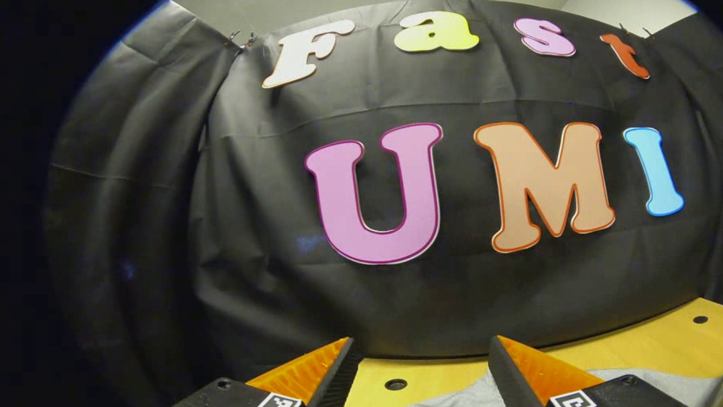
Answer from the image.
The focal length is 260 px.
<question>Where along the depth axis is the spot at pixel [428, 262], counting from the camera? [cm] Reply in plain English.</question>
<answer>I'd estimate 52.2cm.</answer>
<question>Of the spot at pixel [301, 308] and the spot at pixel [563, 207], which one is farther from the camera? Reply in plain English.</question>
<answer>the spot at pixel [301, 308]</answer>
<question>I'm wondering how far the spot at pixel [543, 320] is from the spot at pixel [414, 336]. [cm] Reply in plain English.</question>
<answer>approx 31.6cm</answer>
<question>Pick the farther one: the spot at pixel [543, 320] or the spot at pixel [610, 231]. Reply in plain English.</question>
<answer>The spot at pixel [543, 320], it's more distant.</answer>
<question>Which has the larger depth value, the spot at pixel [414, 336] or the spot at pixel [309, 362]? Reply in plain English.</question>
<answer>The spot at pixel [414, 336], it's more distant.</answer>
